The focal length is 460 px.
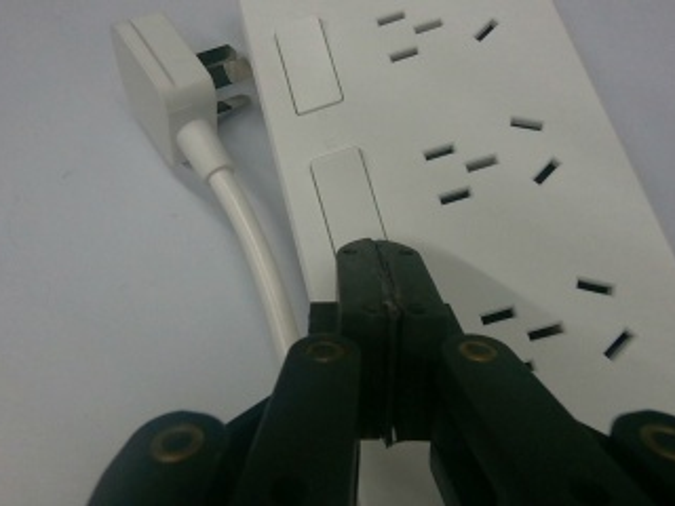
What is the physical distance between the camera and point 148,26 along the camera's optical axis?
132 millimetres

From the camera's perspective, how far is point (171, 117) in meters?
0.129

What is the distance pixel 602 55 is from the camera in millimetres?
144

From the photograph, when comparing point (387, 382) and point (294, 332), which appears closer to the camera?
point (387, 382)

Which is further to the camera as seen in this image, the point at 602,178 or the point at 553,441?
the point at 602,178

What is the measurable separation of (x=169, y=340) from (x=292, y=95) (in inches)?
3.28

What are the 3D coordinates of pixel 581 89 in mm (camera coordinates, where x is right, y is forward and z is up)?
(62, 117, 42)

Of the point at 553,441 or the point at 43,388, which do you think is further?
the point at 43,388

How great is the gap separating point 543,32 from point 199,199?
0.114m

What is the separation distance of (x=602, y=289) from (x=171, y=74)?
0.123 metres

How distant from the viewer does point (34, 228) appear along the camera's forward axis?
0.160 metres

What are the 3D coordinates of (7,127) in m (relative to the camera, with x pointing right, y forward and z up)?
(-0.127, 0.173, 0.048)

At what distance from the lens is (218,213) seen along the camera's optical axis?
0.495 feet

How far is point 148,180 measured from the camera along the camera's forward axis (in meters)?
0.158

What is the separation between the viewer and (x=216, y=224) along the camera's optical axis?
15.0cm

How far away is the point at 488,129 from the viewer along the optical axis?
4.65 inches

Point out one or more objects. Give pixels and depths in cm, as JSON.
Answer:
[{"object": "white power strip", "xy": [479, 159], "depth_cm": 11.6}]

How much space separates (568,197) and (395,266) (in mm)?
53
